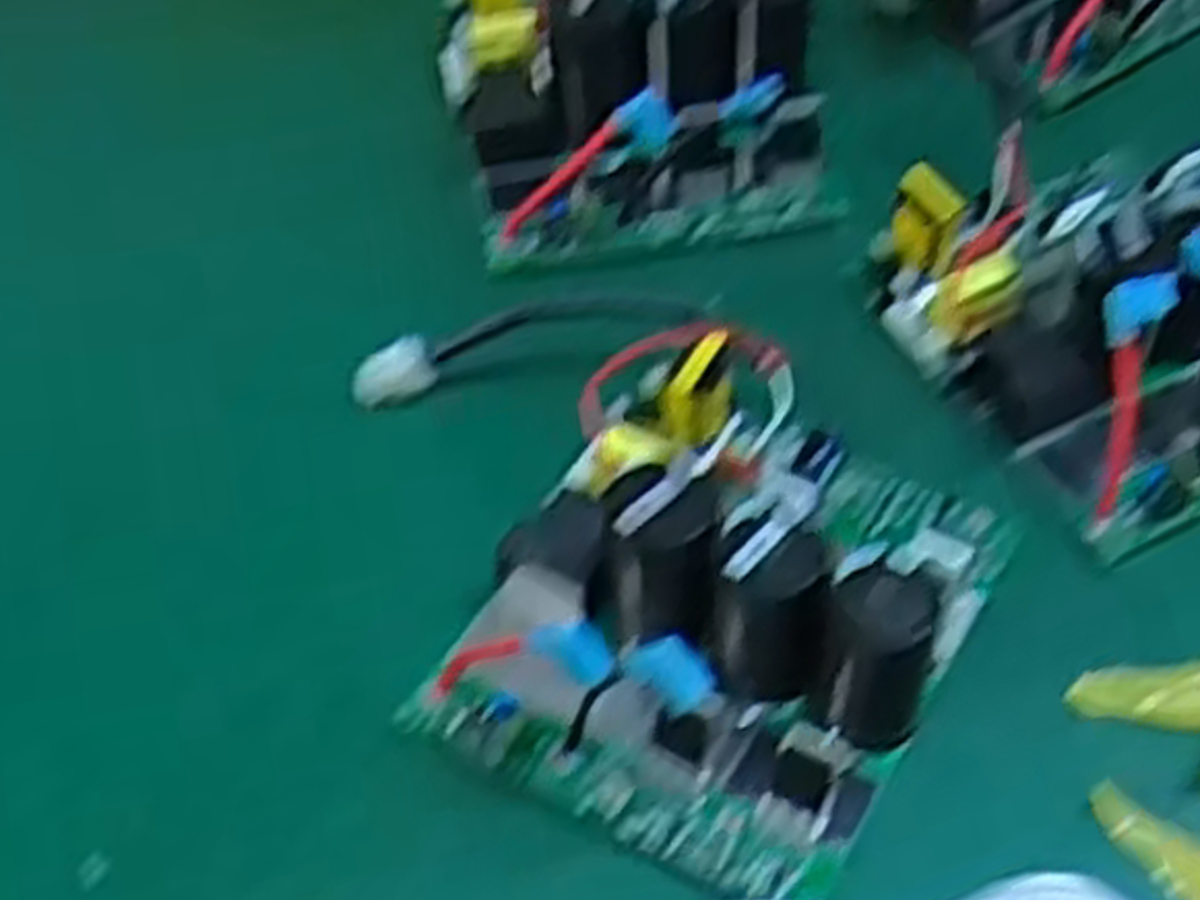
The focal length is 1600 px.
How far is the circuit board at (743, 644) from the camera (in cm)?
41.9
